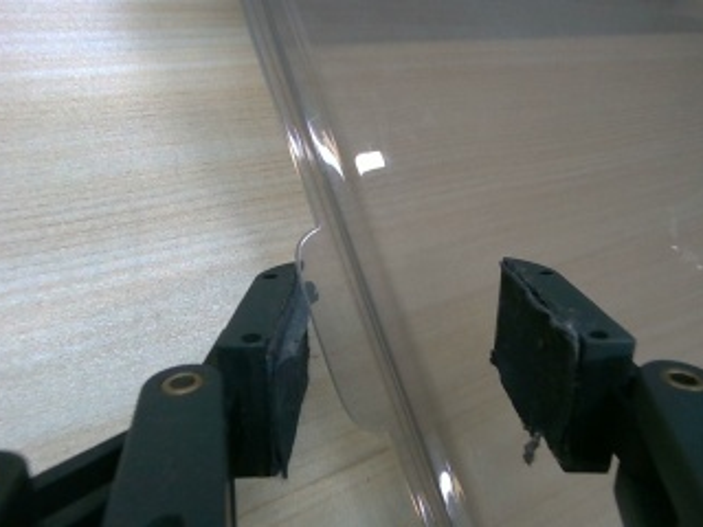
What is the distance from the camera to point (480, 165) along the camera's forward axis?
0.530 ft

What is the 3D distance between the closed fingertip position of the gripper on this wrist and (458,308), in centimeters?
1.7

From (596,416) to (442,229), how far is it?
0.07 metres

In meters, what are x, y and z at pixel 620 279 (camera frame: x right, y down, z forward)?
(0.093, 0.006, 0.161)

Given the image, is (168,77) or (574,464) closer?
(574,464)

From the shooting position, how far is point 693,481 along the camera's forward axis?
4.8 cm

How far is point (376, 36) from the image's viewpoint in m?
0.17

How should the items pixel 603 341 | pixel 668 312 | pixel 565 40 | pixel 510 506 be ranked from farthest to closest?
pixel 565 40
pixel 668 312
pixel 510 506
pixel 603 341

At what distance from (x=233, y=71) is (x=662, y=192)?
0.563 ft

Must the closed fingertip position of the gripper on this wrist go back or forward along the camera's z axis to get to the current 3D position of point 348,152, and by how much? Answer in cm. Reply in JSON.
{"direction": "forward", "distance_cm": 2.3}

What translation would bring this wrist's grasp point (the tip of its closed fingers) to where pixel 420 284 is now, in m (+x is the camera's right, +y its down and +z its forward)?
(0.004, -0.002, 0.007)

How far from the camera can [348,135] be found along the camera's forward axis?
144 millimetres

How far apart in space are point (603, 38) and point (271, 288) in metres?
0.23

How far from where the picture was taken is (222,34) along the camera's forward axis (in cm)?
14.8

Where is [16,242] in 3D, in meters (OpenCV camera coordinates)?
(-0.072, -0.004, 0.104)

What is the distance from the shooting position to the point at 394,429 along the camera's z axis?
0.313 feet

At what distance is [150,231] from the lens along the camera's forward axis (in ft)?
0.38

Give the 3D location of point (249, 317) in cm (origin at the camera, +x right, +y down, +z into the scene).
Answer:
(-1.7, 0.9, 8.0)

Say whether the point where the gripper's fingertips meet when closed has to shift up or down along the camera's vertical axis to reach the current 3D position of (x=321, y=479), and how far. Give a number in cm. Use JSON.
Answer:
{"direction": "down", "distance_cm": 4.0}

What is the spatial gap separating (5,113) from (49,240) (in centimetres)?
3.6

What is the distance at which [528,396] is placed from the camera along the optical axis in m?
0.09

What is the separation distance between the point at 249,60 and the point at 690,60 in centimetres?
24.1

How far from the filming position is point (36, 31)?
0.418 ft

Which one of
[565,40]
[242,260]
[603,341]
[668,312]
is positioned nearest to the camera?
[603,341]

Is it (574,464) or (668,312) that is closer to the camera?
(574,464)

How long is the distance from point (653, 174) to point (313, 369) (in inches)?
6.91
